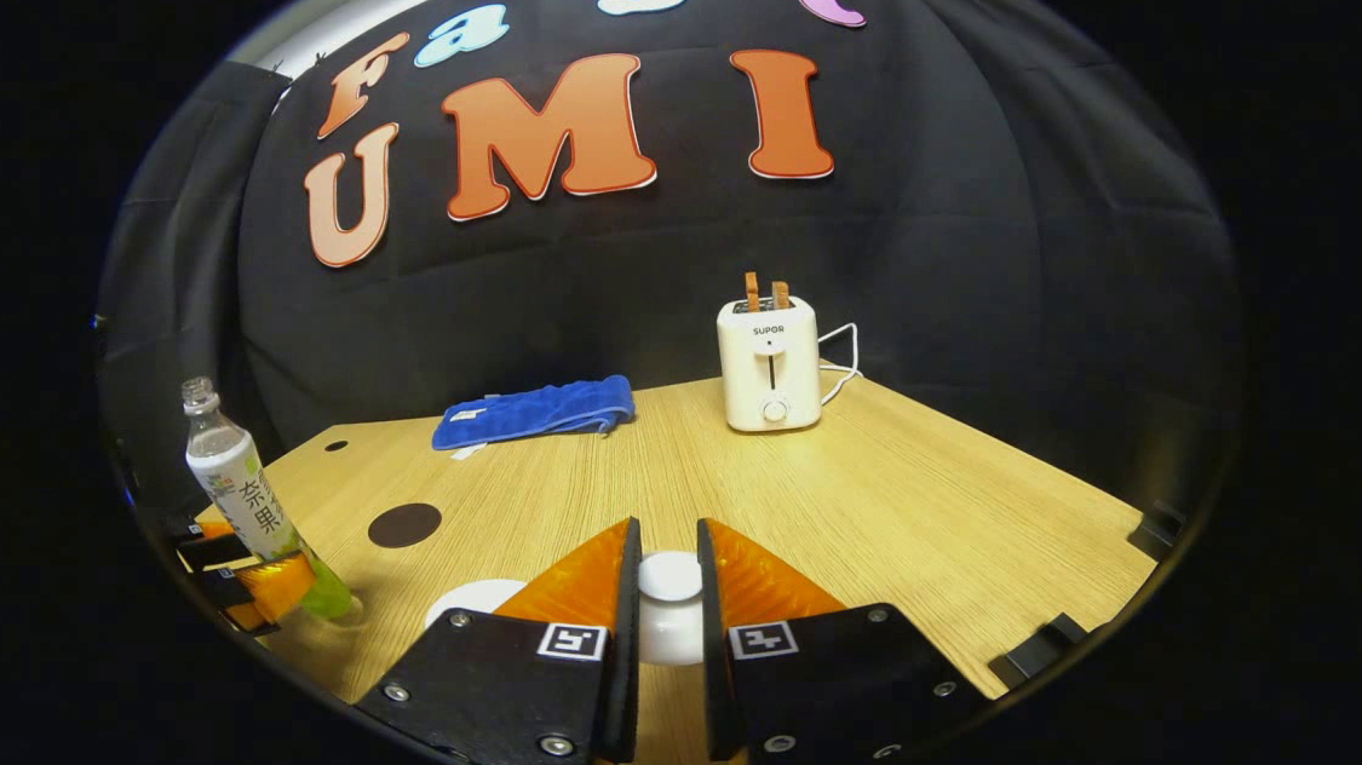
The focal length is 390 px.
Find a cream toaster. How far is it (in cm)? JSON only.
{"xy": [769, 379], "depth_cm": 47.4}
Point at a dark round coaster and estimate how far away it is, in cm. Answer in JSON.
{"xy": [404, 524], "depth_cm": 34.2}
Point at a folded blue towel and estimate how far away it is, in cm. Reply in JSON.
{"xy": [533, 409], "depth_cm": 66.5}
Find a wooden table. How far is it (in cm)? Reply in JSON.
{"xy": [926, 512], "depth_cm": 24.9}
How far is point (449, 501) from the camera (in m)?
0.40
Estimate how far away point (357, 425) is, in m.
0.77
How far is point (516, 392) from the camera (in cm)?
75.9
